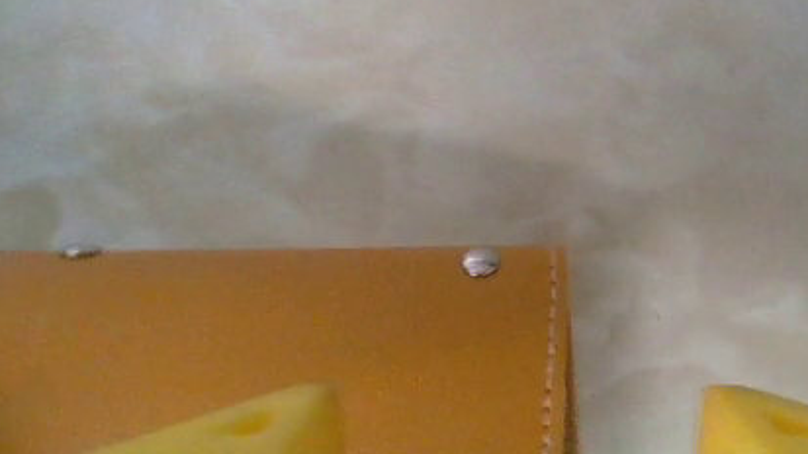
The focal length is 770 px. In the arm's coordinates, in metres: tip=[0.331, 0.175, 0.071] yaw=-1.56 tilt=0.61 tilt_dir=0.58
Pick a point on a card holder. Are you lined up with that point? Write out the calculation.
Card holder: pixel (75, 355)
Where the gripper would land, going straight down: (632, 327)
Offset right in the picture ≈ -0.083 m
Offset up in the picture ≈ 0.000 m
Picture right, in the arm's axes = (cos(yaw), sin(yaw)) = (cos(-1.56), sin(-1.56)) = (0.011, -1.000)
Picture up, in the arm's axes = (-sin(yaw), cos(yaw)) = (1.000, 0.011)
Move = offset right × picture right + offset up × picture up = -0.083 × (0.011, -1.000) + 0.000 × (1.000, 0.011) = (-0.001, 0.083) m
New position = tip + move = (0.331, 0.175) + (-0.001, 0.083) = (0.330, 0.258) m
Length of the move = √((-0.001)² + 0.083²) = 0.083 m
Lined up (within 0.02 m)? 0.083 ≥ 0.02, so no
